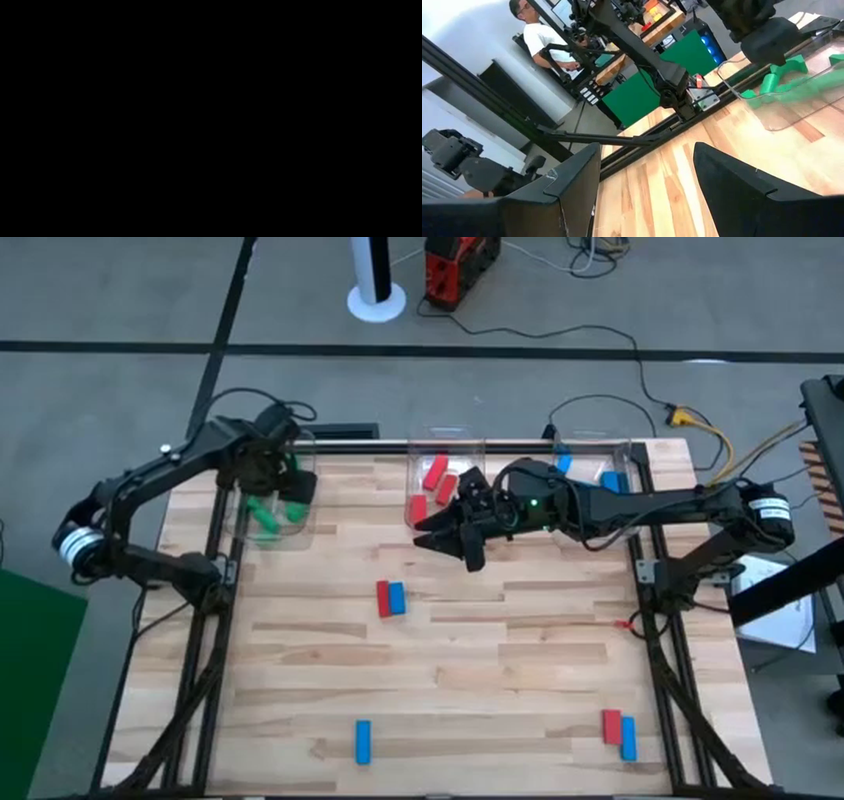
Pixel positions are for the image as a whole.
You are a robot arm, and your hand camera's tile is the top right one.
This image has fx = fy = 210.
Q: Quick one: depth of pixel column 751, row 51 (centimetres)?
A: Roughly 30.8 cm.
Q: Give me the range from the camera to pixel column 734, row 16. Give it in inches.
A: Roughly 12.7 in.
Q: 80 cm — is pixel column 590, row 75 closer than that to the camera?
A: No.
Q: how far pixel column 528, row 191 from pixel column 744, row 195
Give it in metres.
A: Roughly 0.067 m.
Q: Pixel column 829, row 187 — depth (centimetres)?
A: Roughly 30.2 cm.
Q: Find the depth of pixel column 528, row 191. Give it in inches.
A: Roughly 2.4 in.
